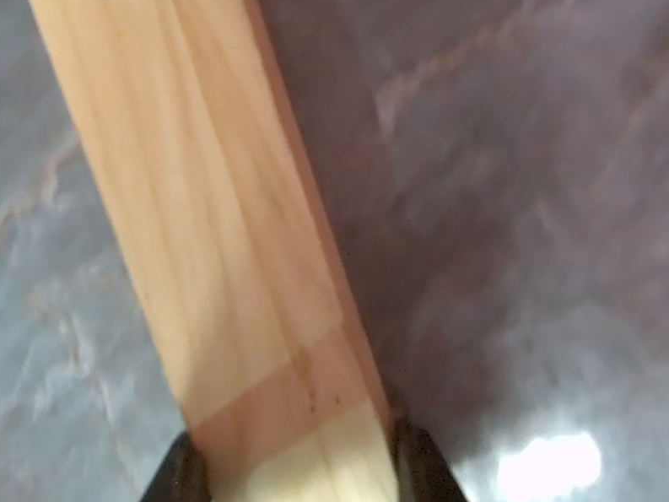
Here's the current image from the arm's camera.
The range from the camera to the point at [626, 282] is 9.4 cm.
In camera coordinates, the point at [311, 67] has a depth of 8.6 cm.
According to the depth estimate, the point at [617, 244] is 9.2 cm from the camera.
